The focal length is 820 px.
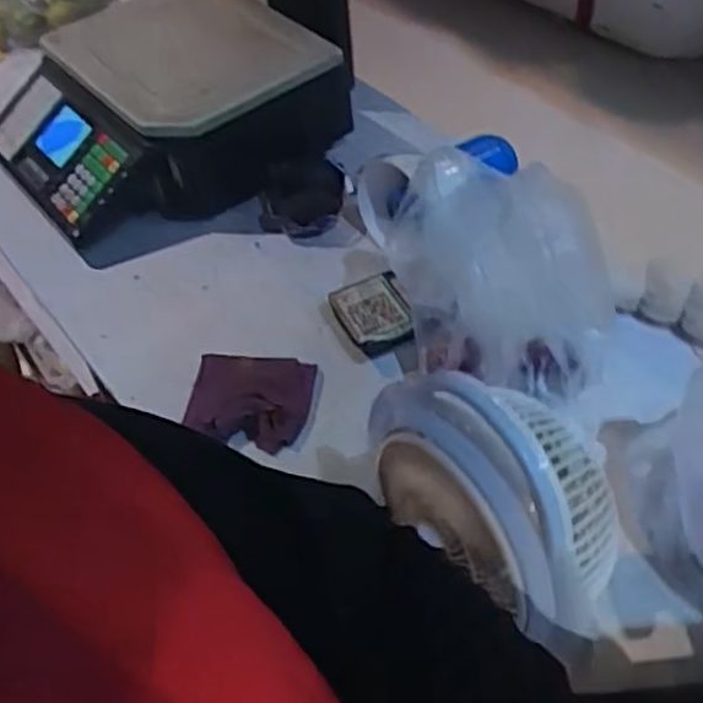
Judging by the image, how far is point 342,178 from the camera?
114.2cm

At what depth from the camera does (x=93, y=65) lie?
1.118m

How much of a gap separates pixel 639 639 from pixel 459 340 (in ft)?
1.085

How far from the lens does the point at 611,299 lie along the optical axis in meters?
0.948

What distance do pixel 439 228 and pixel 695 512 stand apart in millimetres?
385

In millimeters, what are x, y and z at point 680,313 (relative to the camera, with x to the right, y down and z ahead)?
(373, -43, 939)

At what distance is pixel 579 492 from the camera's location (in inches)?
23.76

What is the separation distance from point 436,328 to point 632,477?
0.258m

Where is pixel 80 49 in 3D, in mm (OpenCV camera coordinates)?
(-381, -424, 1141)

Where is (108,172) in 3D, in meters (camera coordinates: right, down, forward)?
(-0.317, -0.234, 1.065)

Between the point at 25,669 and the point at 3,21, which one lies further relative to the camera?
the point at 3,21

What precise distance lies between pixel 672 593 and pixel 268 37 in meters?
0.852

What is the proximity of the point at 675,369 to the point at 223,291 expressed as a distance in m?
0.545

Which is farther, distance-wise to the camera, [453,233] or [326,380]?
[326,380]

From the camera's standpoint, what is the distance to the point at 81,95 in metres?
1.127

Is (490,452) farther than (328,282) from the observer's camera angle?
No

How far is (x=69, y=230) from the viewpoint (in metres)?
1.075

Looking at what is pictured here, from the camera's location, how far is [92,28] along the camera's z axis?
1.175 metres

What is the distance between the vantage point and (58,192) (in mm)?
1082

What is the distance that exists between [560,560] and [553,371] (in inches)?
11.41

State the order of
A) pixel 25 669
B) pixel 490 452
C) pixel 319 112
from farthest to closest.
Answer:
pixel 319 112
pixel 490 452
pixel 25 669

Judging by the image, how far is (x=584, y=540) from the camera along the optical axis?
0.598 metres

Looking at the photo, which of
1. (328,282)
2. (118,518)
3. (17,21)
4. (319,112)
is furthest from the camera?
(17,21)
